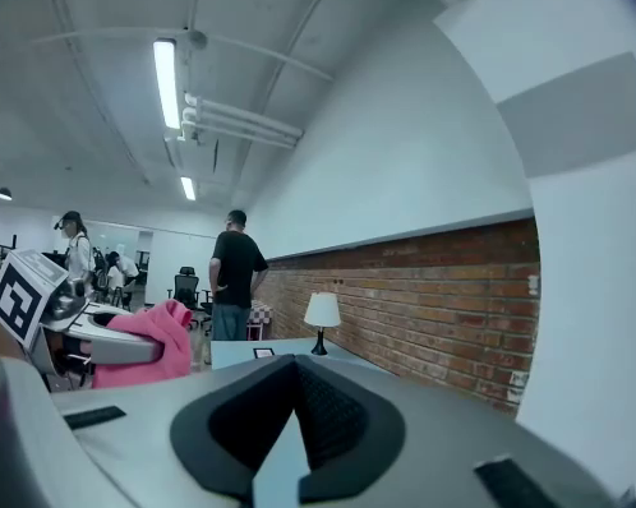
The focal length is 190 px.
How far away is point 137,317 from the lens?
0.16 meters

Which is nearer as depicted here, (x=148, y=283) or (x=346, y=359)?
(x=346, y=359)

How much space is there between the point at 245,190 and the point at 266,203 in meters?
1.46

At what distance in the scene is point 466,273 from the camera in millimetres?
643

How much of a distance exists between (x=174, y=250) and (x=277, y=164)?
3500 millimetres

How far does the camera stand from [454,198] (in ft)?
1.94

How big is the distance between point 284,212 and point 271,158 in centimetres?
138.3

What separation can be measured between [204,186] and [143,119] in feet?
6.90

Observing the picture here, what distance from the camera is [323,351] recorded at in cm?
105.4

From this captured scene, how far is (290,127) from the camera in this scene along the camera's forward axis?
5.836ft

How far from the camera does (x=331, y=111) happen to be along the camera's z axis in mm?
1386

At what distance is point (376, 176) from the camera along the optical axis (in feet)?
3.05

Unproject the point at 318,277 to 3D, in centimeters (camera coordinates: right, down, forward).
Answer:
(0.7, 19.3, 155.8)

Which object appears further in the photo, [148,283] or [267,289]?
[148,283]

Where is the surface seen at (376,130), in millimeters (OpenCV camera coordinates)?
(332, -674, 941)

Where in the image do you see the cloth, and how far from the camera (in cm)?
[174, 328], 17.1 cm

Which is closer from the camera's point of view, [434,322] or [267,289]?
[434,322]

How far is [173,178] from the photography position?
348.5cm
